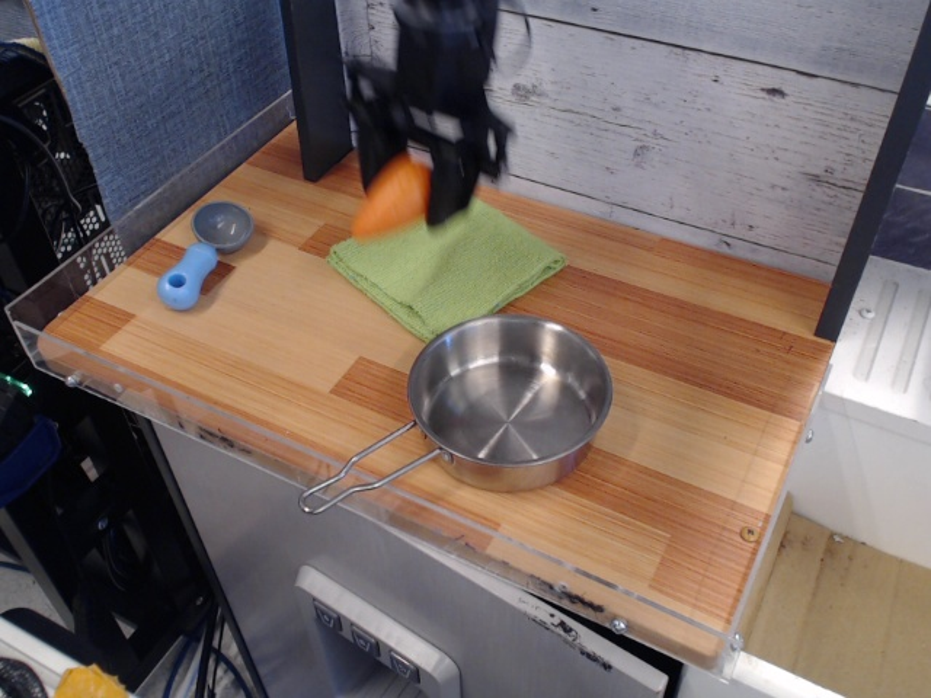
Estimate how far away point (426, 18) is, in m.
0.389
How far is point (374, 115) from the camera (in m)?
0.445
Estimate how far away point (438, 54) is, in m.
0.404
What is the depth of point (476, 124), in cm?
41.4
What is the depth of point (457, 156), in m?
0.423
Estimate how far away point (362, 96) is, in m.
0.459
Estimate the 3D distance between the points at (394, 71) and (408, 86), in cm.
1.0
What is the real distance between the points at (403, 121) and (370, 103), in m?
0.019
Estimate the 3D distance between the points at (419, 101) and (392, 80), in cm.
1.9
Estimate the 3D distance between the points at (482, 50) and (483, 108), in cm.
2.9
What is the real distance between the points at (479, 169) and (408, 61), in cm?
6.0
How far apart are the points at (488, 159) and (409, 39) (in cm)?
6.6
